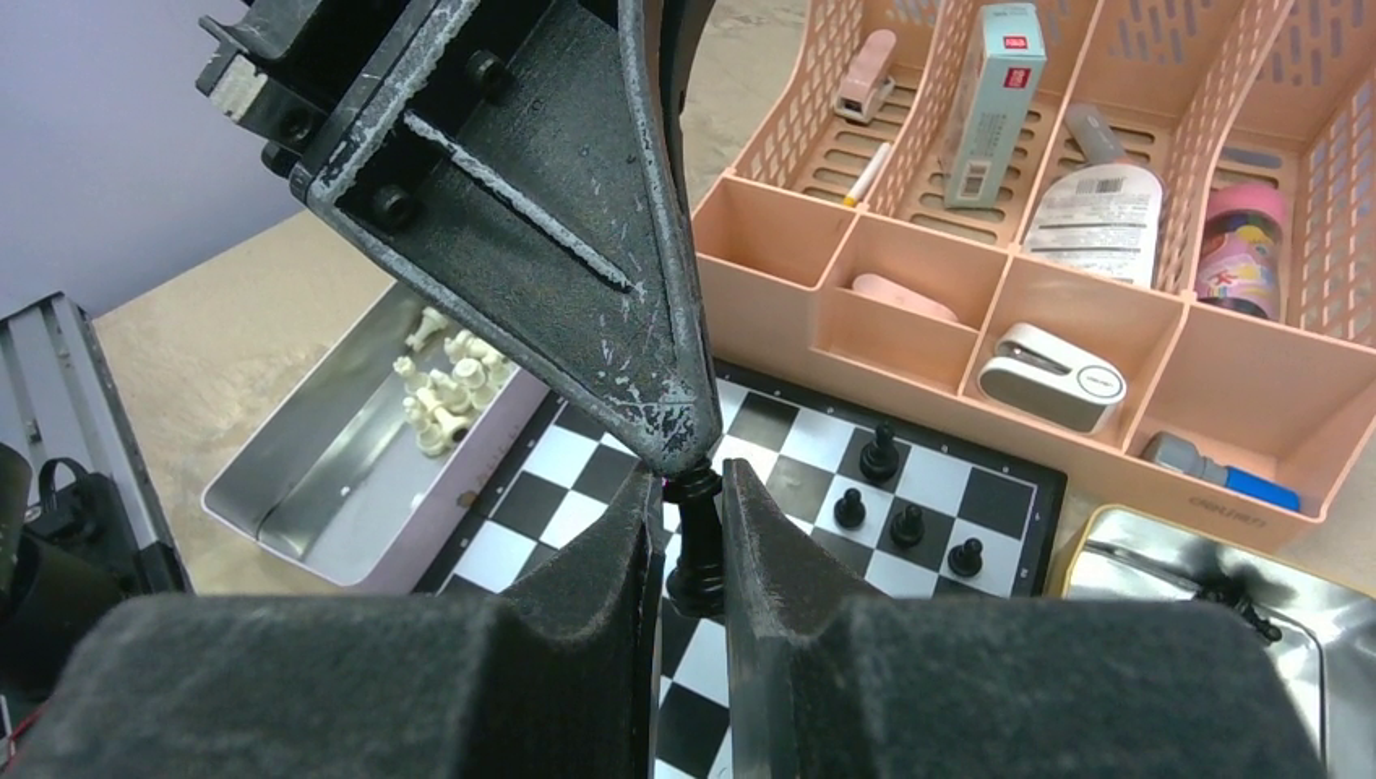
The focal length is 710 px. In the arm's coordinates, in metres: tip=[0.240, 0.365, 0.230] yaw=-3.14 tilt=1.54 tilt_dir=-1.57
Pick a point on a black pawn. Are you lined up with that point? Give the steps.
Black pawn: at (967, 555)
Spot straight below the gripper: (693, 473)
Gap right in the picture ≈ 0.108 m
Gap up in the picture ≈ 0.062 m (measured in the arm's xy plane; from this camera angle, the point appears below the landing spot)
Picture right, in the arm's axes = (cos(yaw), sin(yaw)) = (cos(-3.14), sin(-3.14)) = (-1.000, -0.002)
Picture up, in the arm's axes = (-sin(yaw), cos(yaw)) = (0.002, -1.000)
Move = gap right × picture right + gap up × picture up = 0.108 × (-1.000, -0.002) + 0.062 × (0.002, -1.000) = (-0.108, -0.062) m
Goal = tip + move = (0.240, 0.365) + (-0.108, -0.062) = (0.132, 0.303) m
Length of the move = √((-0.108)² + (-0.062)²) = 0.125 m
Lined up (within 0.02 m)? 0.125 ≥ 0.02, so no
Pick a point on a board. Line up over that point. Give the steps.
Board: at (987, 494)
Spot straight below the gripper: (693, 473)
Gap right in the picture ≈ 0.126 m
Gap up in the picture ≈ 0.098 m (measured in the arm's xy plane; from this camera angle, the point appears below the landing spot)
Picture right, in the arm's axes = (cos(yaw), sin(yaw)) = (cos(-3.14), sin(-3.14)) = (-1.000, -0.002)
Picture up, in the arm's axes = (-sin(yaw), cos(yaw)) = (0.002, -1.000)
Move = gap right × picture right + gap up × picture up = 0.126 × (-1.000, -0.002) + 0.098 × (0.002, -1.000) = (-0.126, -0.098) m
Goal = tip + move = (0.240, 0.365) + (-0.126, -0.098) = (0.114, 0.267) m
Length of the move = √((-0.126)² + (-0.098)²) = 0.160 m
Lined up to begin with (within 0.02 m)? 0.160 ≥ 0.02, so no
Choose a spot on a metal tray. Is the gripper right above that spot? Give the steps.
Metal tray: at (331, 490)
Spot straight below the gripper: (693, 473)
Gap right in the picture ≈ -0.236 m
Gap up in the picture ≈ 0.125 m (measured in the arm's xy plane; from this camera angle, the point appears below the landing spot)
Picture right, in the arm's axes = (cos(yaw), sin(yaw)) = (cos(-3.14), sin(-3.14)) = (-1.000, -0.002)
Picture up, in the arm's axes = (-sin(yaw), cos(yaw)) = (0.002, -1.000)
Move = gap right × picture right + gap up × picture up = -0.236 × (-1.000, -0.002) + 0.125 × (0.002, -1.000) = (0.236, -0.125) m
Goal = tip + move = (0.240, 0.365) + (0.236, -0.125) = (0.476, 0.240) m
Length of the move = √(0.236² + (-0.125)²) = 0.267 m
Lined up (within 0.02 m)? 0.267 ≥ 0.02, so no
